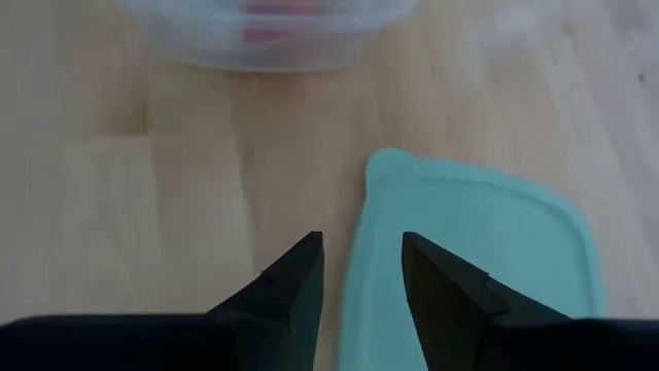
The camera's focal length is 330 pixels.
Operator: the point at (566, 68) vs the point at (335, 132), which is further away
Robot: point at (566, 68)
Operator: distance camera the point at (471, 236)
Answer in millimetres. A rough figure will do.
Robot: 204
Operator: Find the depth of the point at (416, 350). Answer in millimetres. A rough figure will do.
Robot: 182
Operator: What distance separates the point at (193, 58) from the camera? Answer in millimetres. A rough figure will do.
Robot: 194
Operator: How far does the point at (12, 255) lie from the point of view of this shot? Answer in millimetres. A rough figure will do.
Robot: 155
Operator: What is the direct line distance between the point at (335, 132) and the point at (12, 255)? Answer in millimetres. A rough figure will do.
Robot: 171
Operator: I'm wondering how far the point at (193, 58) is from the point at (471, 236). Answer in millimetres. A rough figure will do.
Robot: 197
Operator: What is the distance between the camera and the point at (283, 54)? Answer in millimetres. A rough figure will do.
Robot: 206
